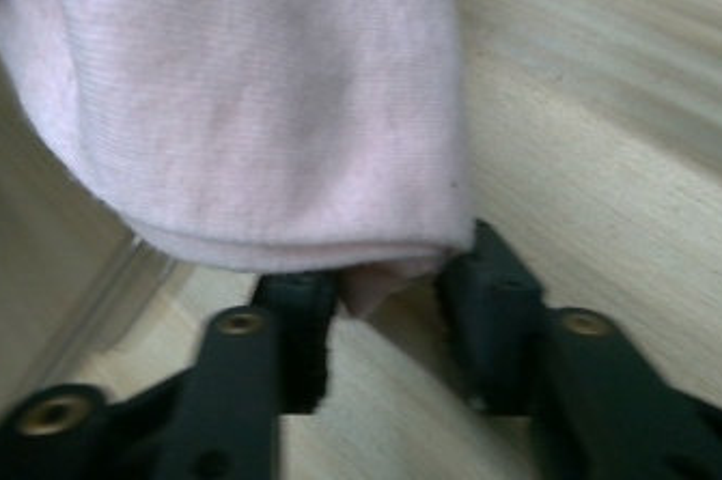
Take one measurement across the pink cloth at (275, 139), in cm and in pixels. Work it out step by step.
Physical size ≈ 6.7 cm
Opposite edges: (44, 139), (466, 139)
Size in pixels = 466 − 44 = 422 px
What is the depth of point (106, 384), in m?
0.14
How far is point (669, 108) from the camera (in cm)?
10.6
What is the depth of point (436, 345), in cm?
11.1
